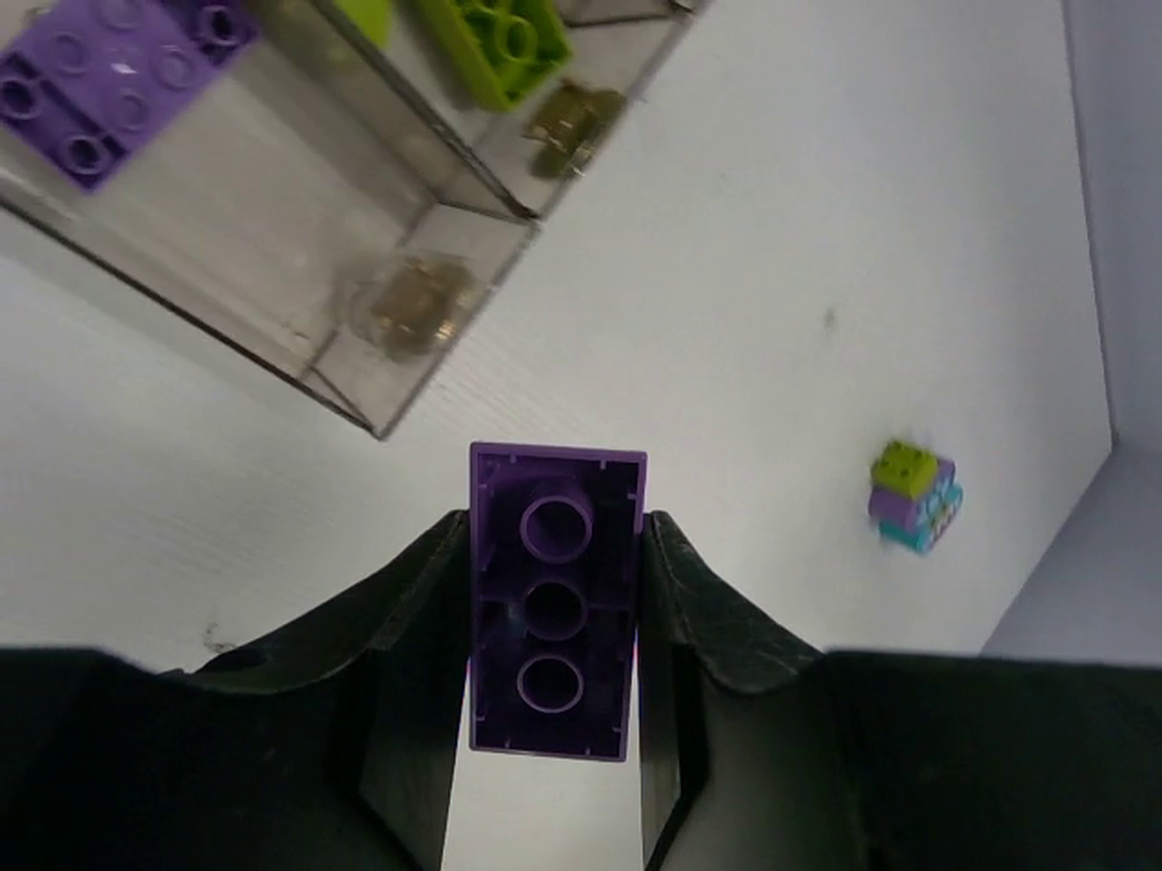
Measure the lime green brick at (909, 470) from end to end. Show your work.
Real size: about 3.9 cm
Endpoints: (879, 459), (933, 480)
Size in the image = sqrt((933 - 879)^2 + (480 - 459)^2) = 58 px
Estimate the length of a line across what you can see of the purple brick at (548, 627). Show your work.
Real size: about 6.1 cm
Endpoints: (541, 754), (559, 449)
Size in the image = sqrt((559 - 541)^2 + (754 - 449)^2) = 306 px
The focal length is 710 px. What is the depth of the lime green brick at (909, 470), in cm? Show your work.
Distance = focal length * real size / size in the image = 710 * 3.9 / 58 = 47.7 cm
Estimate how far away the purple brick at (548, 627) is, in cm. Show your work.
Distance = focal length * real size / size in the image = 710 * 6.1 / 306 = 14.2 cm
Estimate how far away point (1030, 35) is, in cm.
43.4
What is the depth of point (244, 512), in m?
0.254
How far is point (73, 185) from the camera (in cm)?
19.1
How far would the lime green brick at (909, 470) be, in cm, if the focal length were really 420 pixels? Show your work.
Distance = focal length * real size / size in the image = 420 * 3.9 / 58 = 28.2 cm
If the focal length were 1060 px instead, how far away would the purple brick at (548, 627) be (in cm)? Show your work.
Distance = focal length * real size / size in the image = 1060 * 6.1 / 306 = 21.1 cm
